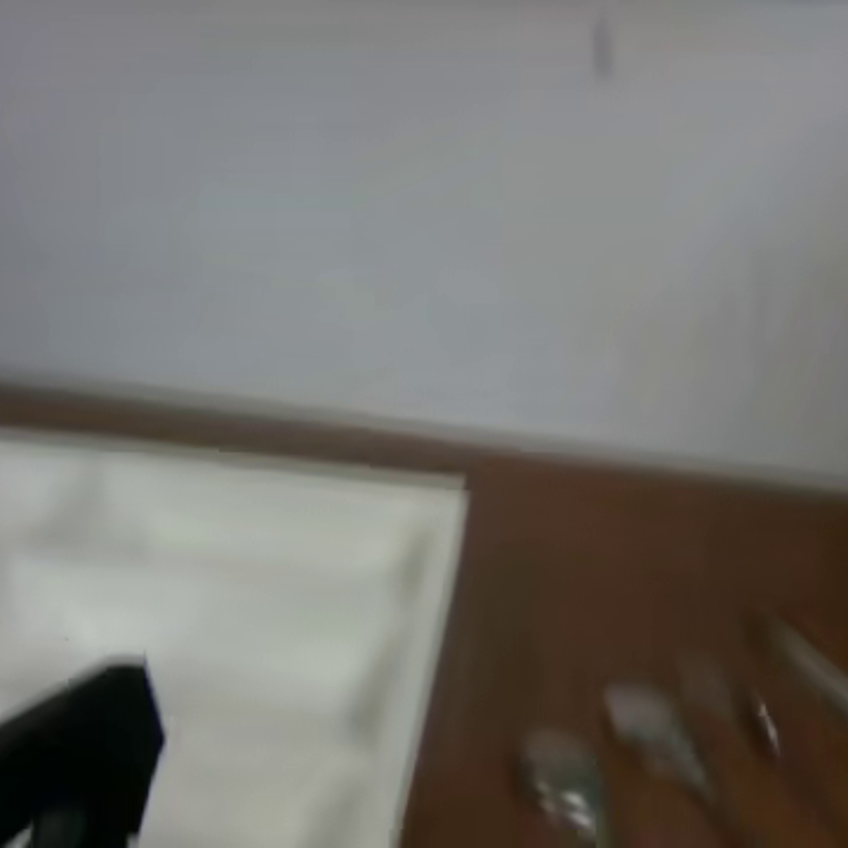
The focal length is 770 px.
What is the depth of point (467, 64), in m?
0.549
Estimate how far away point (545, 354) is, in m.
0.664
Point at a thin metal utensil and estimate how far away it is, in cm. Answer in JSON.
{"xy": [559, 766], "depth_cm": 40.4}
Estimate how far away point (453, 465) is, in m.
0.633
